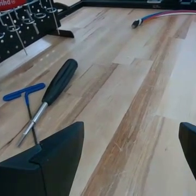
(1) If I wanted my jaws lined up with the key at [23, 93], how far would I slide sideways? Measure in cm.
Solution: left 18.9 cm
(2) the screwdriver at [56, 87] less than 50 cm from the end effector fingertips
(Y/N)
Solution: Y
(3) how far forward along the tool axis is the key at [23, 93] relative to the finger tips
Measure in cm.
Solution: 22.8 cm
